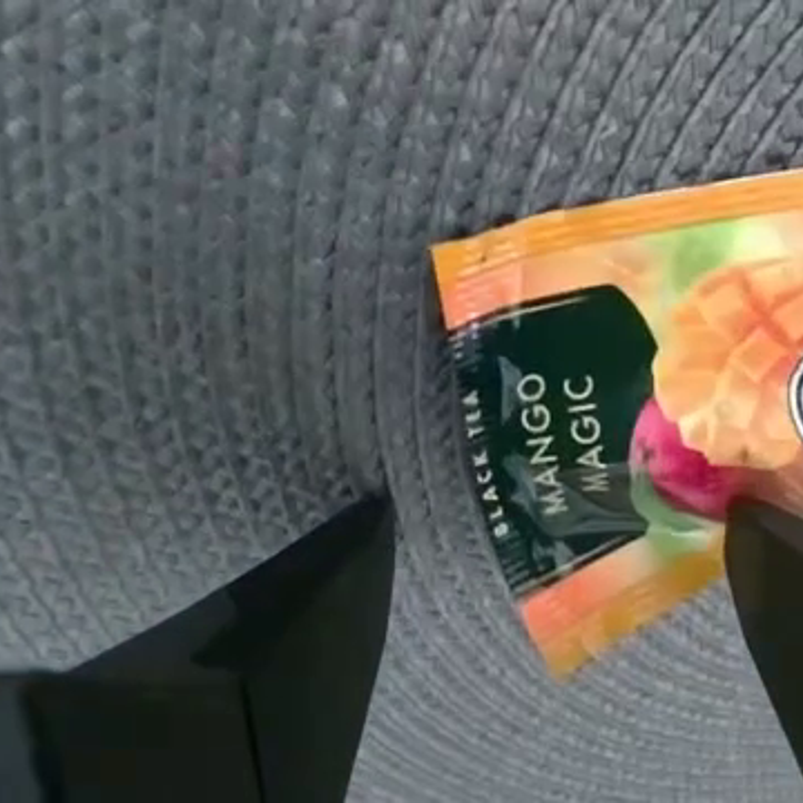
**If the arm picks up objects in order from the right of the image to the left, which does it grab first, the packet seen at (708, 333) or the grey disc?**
the packet

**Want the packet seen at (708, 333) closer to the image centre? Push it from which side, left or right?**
right

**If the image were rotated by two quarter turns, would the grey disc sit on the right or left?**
right

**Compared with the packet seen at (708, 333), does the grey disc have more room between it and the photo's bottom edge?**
yes

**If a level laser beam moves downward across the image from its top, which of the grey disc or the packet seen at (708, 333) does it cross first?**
the grey disc

